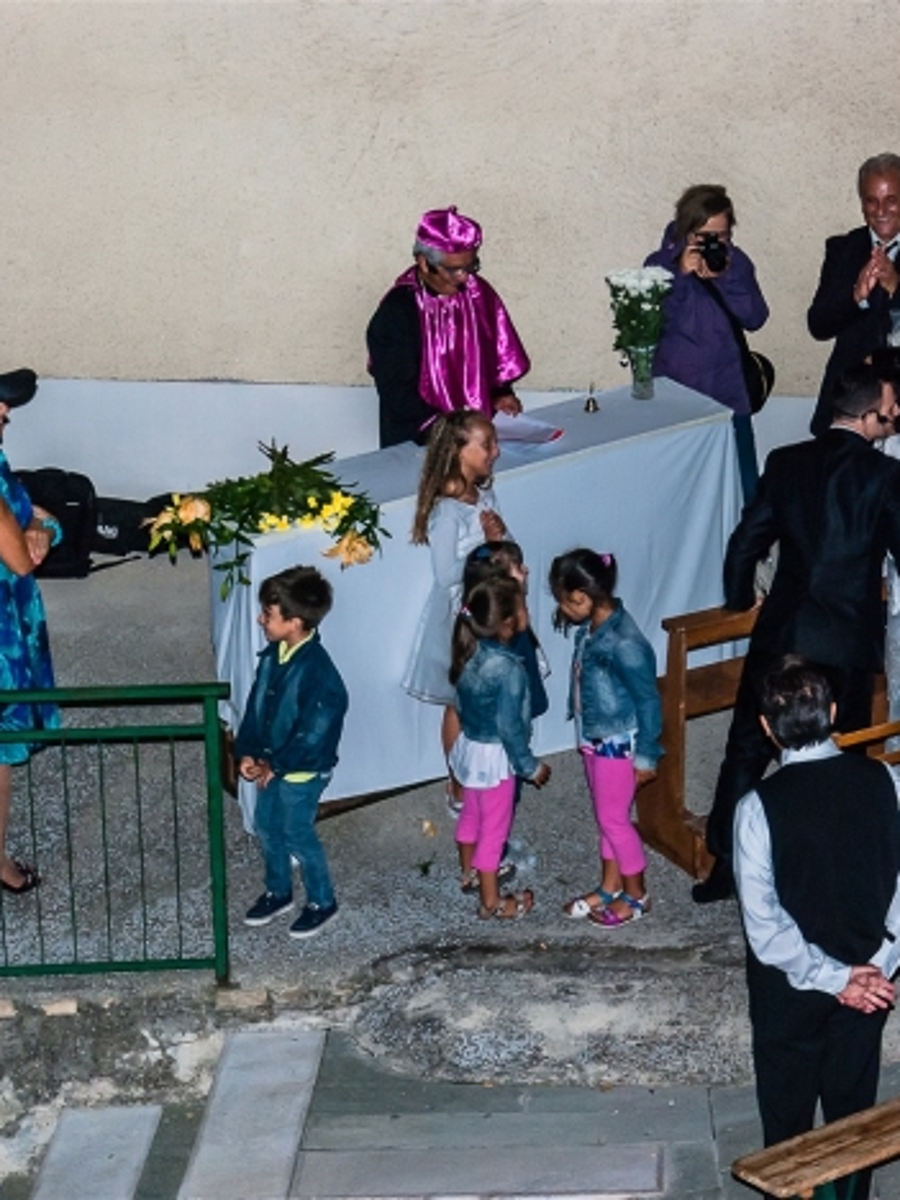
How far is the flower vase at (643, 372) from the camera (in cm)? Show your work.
Edge pixels: (641, 346), (641, 400)
True span ≈ 21.2 cm
Span in the image = 400 - 346 = 54 px
Focal length ≈ 2600 px
Depth = focal length * true span / span in the image = 2600 * 21.2 / 54 = 1020.7 cm
